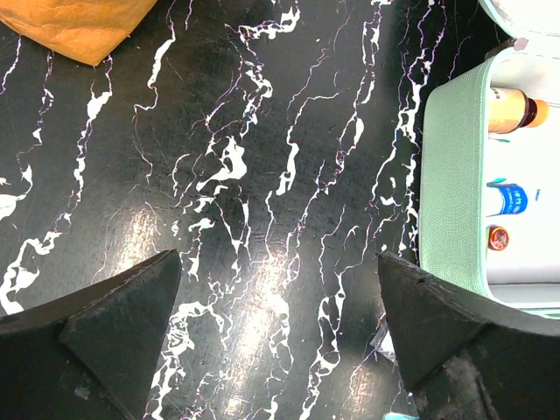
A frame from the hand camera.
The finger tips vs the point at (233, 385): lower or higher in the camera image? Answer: Higher
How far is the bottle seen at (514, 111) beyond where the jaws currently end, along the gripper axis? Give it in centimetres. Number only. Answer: 20.3
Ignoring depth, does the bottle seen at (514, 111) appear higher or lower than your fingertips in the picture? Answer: Higher
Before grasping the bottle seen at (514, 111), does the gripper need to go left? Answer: No
